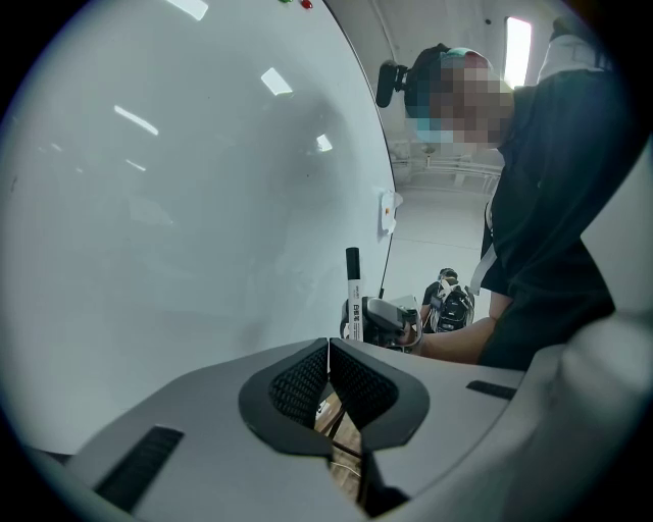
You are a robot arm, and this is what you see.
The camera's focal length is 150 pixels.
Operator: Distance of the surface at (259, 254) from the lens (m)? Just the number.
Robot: 0.163
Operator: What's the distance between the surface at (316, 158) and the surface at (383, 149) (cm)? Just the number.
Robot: 48.5
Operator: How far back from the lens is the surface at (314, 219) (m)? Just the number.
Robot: 0.237
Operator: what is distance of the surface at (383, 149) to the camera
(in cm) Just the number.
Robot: 51.8
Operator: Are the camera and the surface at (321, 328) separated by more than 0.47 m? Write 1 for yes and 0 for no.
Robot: 0
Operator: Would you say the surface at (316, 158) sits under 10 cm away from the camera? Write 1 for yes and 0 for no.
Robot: 0
